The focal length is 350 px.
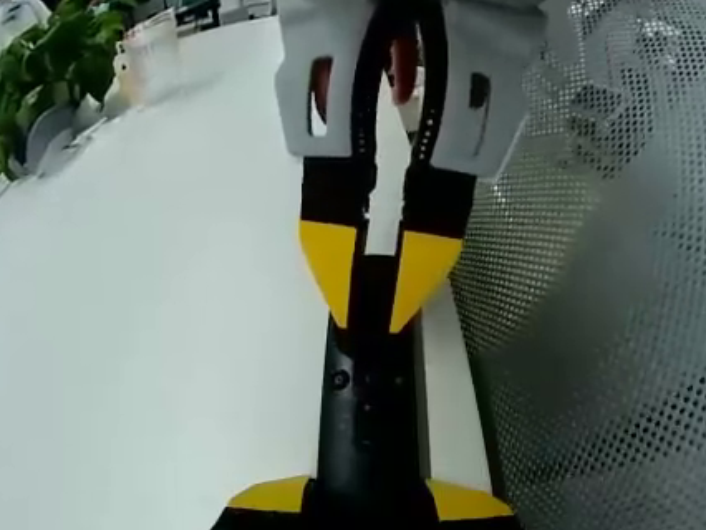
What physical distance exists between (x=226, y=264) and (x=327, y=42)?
14.3cm

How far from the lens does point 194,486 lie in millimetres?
114

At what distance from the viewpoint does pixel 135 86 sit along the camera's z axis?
404mm

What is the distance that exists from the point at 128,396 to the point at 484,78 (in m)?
0.201

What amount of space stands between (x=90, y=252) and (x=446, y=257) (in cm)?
25.9

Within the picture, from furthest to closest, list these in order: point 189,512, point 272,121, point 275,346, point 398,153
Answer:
point 272,121, point 398,153, point 275,346, point 189,512

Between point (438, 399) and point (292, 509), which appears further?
point (438, 399)

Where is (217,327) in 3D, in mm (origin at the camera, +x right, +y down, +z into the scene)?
(-69, 30, 168)

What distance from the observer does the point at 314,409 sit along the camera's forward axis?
5.41 inches

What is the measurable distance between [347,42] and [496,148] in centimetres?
5.5

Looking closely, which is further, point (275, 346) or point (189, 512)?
point (275, 346)

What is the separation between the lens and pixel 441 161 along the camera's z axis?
103mm

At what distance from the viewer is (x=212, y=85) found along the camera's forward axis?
457 millimetres

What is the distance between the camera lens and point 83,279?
0.657 ft

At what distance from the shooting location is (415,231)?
0.114 meters

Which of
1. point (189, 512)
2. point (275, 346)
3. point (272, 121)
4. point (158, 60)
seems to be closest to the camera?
point (189, 512)

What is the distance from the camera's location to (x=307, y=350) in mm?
157

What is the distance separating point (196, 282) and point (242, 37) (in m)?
0.900

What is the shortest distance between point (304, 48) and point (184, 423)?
154 millimetres

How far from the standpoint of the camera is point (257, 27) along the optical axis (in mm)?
899

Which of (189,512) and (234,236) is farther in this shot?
(234,236)

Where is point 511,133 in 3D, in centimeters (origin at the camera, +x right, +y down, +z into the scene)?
(4.8, -4.2, 9.5)

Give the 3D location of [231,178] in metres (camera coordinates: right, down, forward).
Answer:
(-0.096, -0.070, 0.260)
